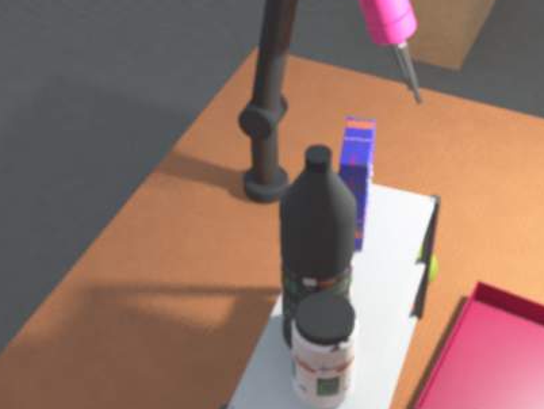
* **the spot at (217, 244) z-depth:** 164 cm
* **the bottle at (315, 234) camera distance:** 94 cm
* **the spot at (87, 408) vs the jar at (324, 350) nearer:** The jar at (324, 350)
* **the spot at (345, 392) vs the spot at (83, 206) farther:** The spot at (83, 206)
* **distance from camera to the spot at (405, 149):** 182 cm
